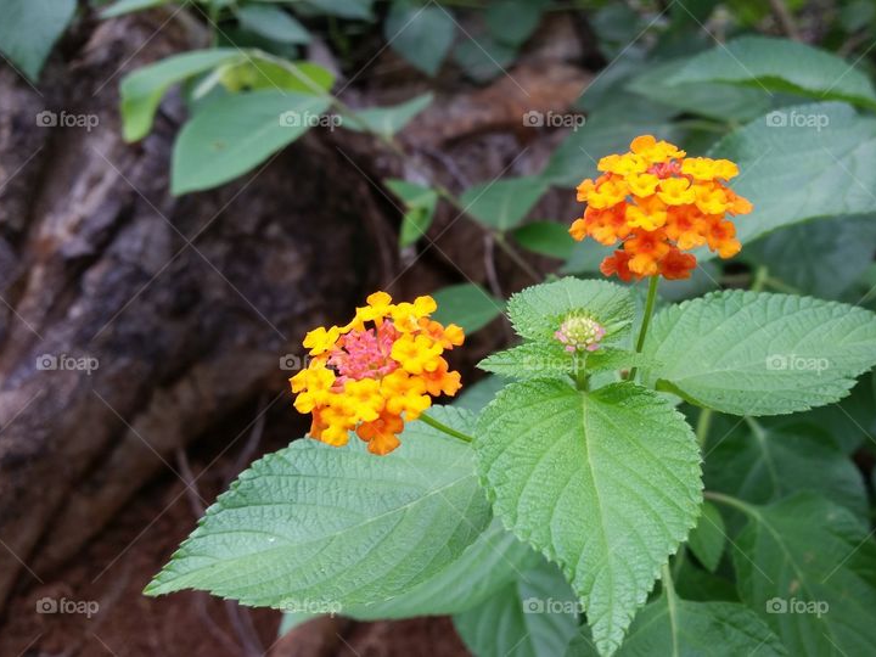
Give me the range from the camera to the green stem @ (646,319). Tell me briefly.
Somewhere near 22.2 centimeters.
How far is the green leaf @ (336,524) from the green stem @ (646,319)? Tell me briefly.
Around 7.4 centimeters, point to point.
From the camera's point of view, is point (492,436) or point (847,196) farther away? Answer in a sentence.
Point (847,196) is the more distant one.
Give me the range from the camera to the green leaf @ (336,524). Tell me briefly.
About 21.4 centimeters.
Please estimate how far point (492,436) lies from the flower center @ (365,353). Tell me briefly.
roughly 2.8 centimeters
